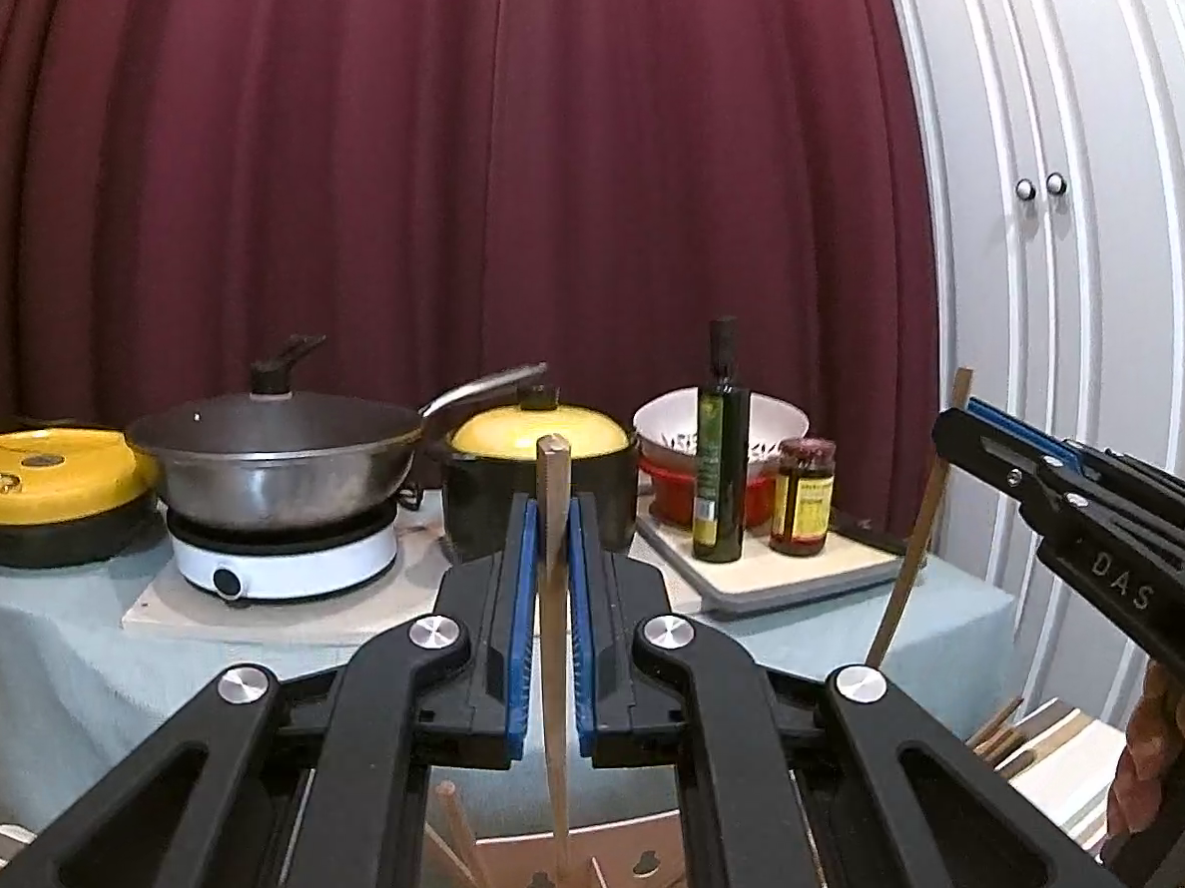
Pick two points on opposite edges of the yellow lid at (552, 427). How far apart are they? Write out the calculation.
Actual size ~ 17.0 cm
Opposite edges: (460, 427), (621, 427)
Apparent size = 621 - 460 = 161 px
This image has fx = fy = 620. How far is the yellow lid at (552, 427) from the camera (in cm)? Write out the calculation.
Distance = focal length * actual size / apparent size = 620 * 17.0 / 161 = 65.5 cm
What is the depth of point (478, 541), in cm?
61.5
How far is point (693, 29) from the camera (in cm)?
95.8
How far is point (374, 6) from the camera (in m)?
0.86
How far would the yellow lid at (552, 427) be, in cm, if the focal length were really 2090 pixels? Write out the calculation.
Distance = focal length * actual size / apparent size = 2090 * 17.0 / 161 = 220.7 cm
